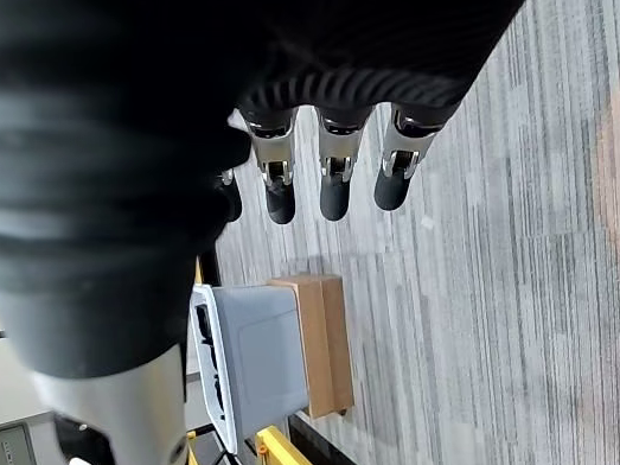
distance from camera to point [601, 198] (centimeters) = 47.9
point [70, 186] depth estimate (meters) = 0.052
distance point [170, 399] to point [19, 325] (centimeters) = 3.0
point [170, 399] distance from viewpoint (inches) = 2.9
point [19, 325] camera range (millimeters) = 58
